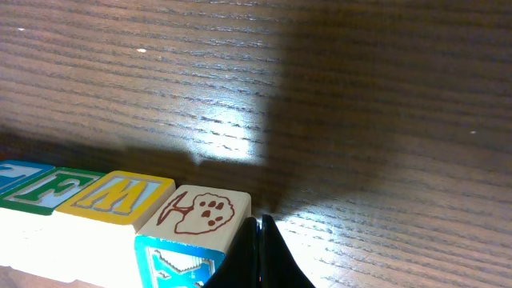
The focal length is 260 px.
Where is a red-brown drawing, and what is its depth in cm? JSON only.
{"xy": [210, 212], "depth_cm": 9.3}
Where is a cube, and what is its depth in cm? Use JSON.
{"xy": [106, 213], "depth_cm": 8.8}
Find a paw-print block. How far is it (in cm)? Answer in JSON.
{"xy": [184, 238], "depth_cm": 8.2}
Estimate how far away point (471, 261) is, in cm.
8.9
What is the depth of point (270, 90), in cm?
8.3
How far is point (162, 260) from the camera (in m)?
0.085
